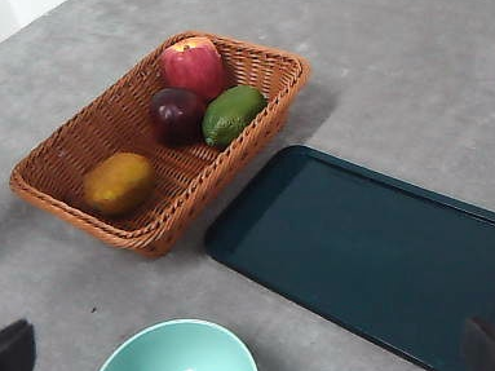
Question: Would lifting the golden oval fruit straight up in the picture leave it on the left side of the image?
Answer: yes

Question: Turn the image a quarter turn anticlockwise: which of the golden oval fruit or the red fruit located at [193, 63] is then nearer the left-hand edge?
Answer: the red fruit

